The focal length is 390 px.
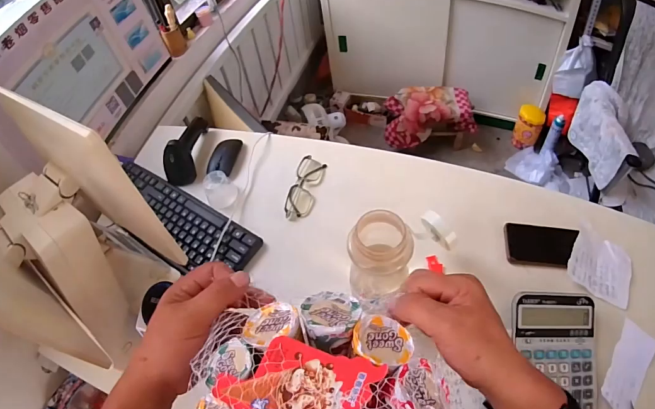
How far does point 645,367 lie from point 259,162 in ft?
2.718

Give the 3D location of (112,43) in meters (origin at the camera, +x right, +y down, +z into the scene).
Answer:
(-0.590, -0.479, 0.907)

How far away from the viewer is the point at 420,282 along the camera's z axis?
30.8cm

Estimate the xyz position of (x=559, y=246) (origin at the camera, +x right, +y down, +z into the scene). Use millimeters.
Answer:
(399, 58, 584)

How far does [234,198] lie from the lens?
727 mm

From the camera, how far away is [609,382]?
17.79 inches

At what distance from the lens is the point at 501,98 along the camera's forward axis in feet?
6.573

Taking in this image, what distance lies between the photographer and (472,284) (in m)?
0.292

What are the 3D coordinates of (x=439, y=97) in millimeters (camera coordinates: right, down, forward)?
(563, -562, 1880)

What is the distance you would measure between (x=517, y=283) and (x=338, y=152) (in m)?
0.413

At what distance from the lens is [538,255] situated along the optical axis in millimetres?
589

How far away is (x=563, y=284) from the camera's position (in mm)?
545

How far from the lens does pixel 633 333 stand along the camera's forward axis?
0.488m

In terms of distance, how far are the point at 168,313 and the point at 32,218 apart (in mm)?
283

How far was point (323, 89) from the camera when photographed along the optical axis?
2378 millimetres
